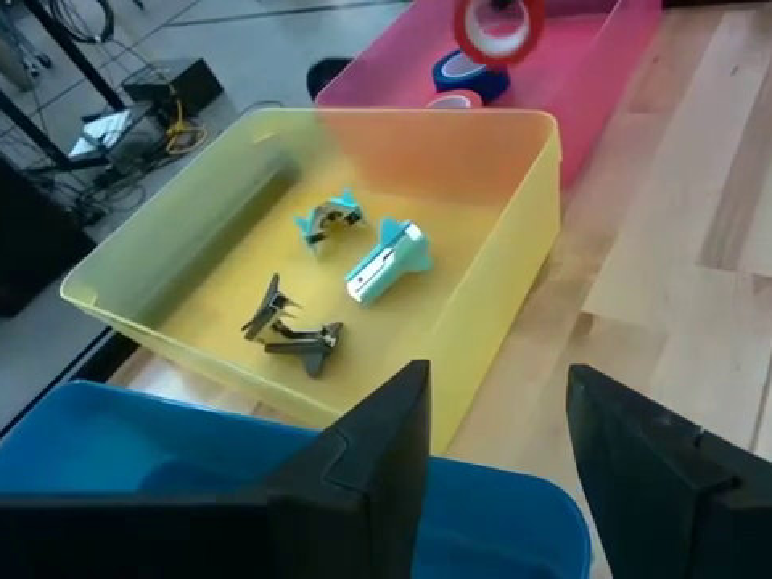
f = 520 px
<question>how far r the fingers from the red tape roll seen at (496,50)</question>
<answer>32.5 cm</answer>
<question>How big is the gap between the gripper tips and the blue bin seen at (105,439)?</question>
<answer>24.4 cm</answer>
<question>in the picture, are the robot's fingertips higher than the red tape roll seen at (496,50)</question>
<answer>No</answer>
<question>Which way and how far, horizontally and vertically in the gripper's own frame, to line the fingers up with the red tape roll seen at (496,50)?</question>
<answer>Right: 2.0 cm; up: 9.3 cm</answer>
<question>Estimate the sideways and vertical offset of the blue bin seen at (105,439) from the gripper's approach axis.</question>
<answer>Left: 18.5 cm; down: 10.2 cm</answer>
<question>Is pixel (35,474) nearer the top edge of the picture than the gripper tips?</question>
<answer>No</answer>
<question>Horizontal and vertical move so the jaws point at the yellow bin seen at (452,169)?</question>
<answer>Left: 1.0 cm; up: 1.8 cm</answer>
